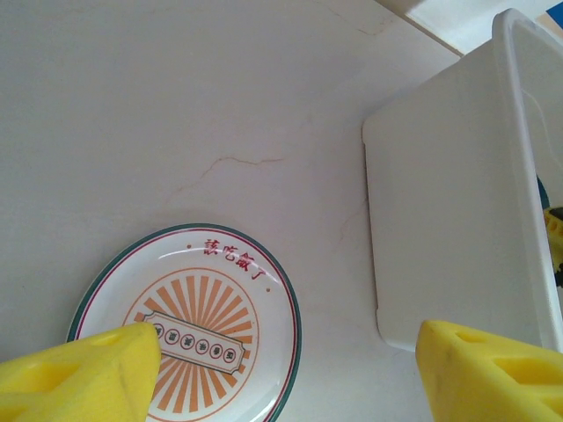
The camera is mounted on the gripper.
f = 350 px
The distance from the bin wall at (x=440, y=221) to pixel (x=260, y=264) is 170 mm.
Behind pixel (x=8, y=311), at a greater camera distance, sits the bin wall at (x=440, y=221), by 109 mm.
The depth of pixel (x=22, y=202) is 223 mm.
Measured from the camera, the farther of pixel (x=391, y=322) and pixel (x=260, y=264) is pixel (x=391, y=322).
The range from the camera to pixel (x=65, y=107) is 247 mm.
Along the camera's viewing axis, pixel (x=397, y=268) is 360 mm out.
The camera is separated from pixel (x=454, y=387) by 75 mm.
